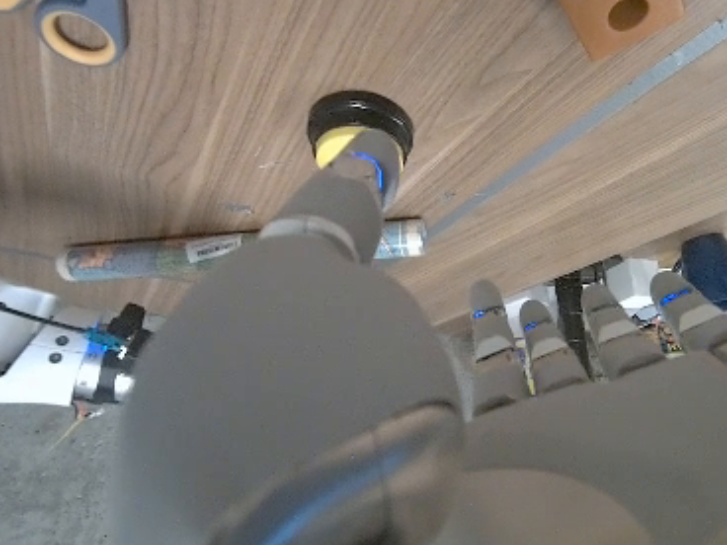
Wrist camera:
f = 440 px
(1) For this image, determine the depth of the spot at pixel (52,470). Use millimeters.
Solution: 786 mm, roughly.
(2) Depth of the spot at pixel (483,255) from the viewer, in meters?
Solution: Somewhere near 0.599 m.
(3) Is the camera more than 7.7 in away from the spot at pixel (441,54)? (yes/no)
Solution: Yes
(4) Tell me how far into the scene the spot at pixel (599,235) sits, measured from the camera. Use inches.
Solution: About 20.6 in from the camera.
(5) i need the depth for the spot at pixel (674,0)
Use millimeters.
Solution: I'd estimate 203 mm.
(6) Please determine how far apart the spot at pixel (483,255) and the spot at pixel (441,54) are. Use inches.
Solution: Around 13.4 in, point to point.
